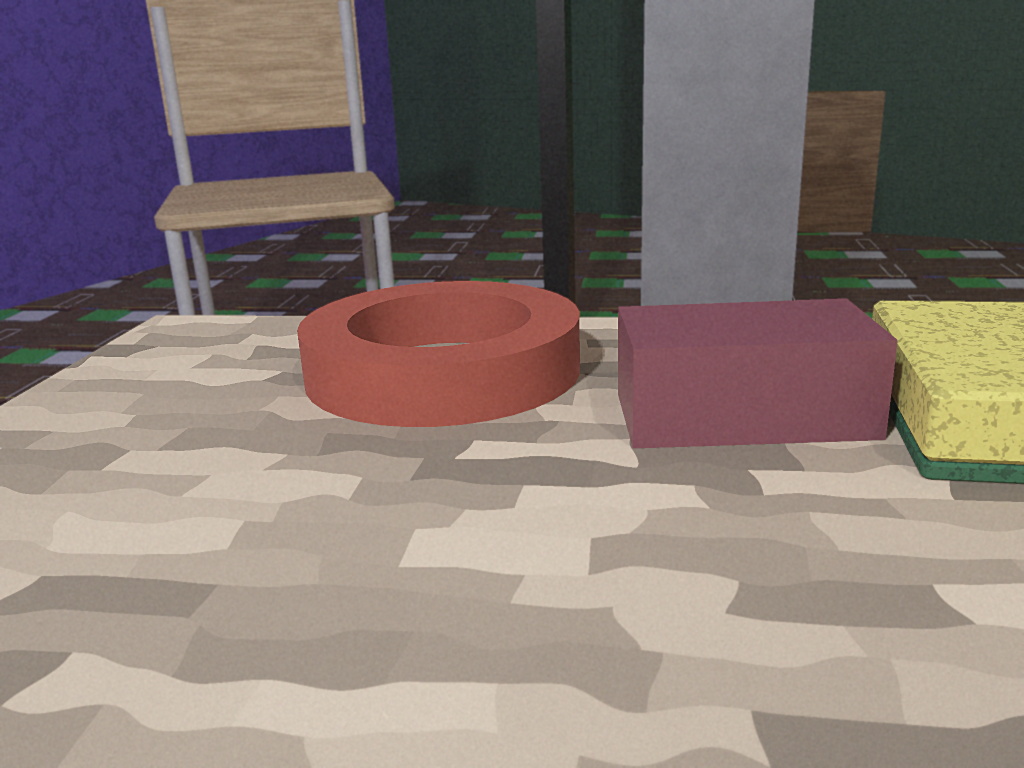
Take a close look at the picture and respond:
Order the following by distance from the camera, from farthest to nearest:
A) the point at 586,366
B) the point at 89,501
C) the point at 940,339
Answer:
1. the point at 586,366
2. the point at 940,339
3. the point at 89,501

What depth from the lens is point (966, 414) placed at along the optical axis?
268 mm

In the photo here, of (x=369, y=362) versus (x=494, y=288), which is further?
(x=494, y=288)

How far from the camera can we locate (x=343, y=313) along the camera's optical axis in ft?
1.267

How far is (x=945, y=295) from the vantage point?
2.570 m

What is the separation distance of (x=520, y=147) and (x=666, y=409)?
12.597ft

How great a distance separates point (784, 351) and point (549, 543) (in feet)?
0.341

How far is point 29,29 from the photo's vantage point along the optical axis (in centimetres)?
276.5

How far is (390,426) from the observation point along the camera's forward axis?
0.332 metres

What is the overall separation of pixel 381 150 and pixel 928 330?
13.604ft

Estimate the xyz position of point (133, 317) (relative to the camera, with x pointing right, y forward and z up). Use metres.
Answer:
(-1.121, 2.689, 0.197)

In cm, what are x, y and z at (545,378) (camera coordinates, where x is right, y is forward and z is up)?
(1.3, 34.3, 0.2)

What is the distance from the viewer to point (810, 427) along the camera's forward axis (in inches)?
11.96

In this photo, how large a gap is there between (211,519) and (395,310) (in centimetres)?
15.7

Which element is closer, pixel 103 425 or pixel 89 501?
pixel 89 501

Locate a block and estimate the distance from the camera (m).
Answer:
(753, 373), 0.297 m

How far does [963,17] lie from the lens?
298.5 centimetres

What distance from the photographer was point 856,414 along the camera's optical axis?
30.2cm
